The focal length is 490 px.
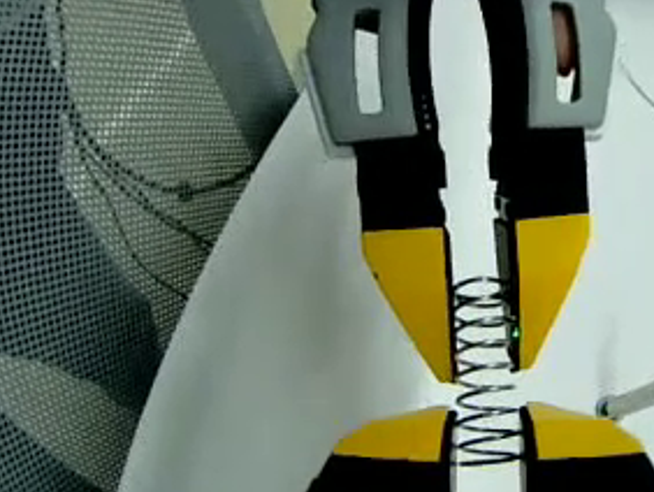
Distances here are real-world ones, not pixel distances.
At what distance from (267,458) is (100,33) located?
0.21 metres

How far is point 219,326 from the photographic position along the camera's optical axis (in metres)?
0.24

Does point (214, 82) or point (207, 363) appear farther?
point (214, 82)

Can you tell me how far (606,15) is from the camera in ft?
0.33

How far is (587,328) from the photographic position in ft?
0.79

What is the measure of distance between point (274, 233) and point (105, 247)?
0.321 feet

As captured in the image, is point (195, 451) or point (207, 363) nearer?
point (195, 451)

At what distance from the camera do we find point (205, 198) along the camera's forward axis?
30.5 cm

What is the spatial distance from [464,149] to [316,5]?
0.21 meters

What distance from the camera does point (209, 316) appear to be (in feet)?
0.80

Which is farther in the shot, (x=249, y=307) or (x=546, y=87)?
(x=249, y=307)

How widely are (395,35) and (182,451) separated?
199 millimetres

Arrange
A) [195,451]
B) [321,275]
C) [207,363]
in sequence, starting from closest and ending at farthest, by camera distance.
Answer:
1. [195,451]
2. [207,363]
3. [321,275]

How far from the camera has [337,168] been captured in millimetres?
287

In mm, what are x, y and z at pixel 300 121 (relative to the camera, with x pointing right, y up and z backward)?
(-19, 76, -302)

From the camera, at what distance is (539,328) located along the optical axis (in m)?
0.12

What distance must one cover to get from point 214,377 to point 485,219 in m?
0.17

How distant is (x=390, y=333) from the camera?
24.2 centimetres

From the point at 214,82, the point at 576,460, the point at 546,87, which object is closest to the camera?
the point at 576,460

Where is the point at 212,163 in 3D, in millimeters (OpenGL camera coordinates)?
(-75, 49, -303)

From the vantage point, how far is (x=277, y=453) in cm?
21.3

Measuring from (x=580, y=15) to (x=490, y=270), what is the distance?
17.6 centimetres

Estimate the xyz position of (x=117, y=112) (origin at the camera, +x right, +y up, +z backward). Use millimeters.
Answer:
(-116, 63, -237)
